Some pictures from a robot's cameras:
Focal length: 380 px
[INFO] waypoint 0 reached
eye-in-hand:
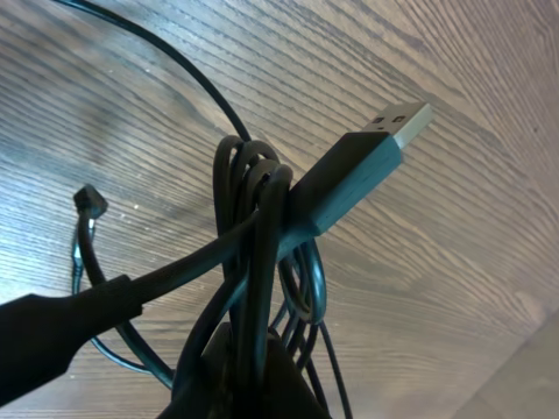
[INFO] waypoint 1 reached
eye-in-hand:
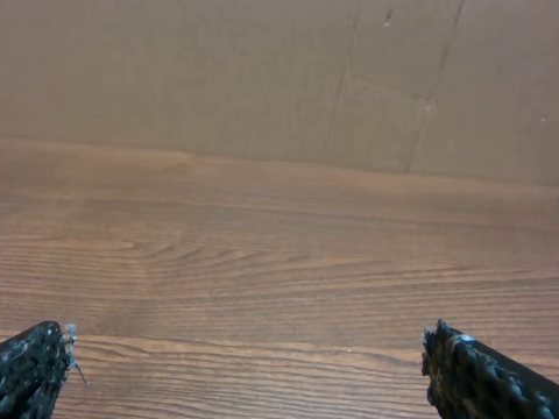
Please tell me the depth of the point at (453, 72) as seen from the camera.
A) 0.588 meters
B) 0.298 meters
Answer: A)
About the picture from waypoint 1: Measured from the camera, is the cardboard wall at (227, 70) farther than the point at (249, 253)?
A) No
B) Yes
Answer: B)
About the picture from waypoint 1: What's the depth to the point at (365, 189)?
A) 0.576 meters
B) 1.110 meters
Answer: A)
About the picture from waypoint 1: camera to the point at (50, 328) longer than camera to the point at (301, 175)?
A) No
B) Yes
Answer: A)
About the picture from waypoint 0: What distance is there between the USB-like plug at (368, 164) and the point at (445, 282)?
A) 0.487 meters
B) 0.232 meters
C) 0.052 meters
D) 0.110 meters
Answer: A)
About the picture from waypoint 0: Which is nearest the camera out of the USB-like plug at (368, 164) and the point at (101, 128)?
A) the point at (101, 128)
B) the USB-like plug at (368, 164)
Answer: B)
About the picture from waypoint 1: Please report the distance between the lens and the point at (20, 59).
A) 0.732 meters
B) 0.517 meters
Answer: B)
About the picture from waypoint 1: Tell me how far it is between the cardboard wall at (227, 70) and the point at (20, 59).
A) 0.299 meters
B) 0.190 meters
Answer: A)
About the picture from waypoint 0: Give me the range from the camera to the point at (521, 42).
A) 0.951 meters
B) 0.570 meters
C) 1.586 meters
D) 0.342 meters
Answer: D)
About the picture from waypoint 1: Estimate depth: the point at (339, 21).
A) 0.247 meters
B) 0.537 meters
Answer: B)
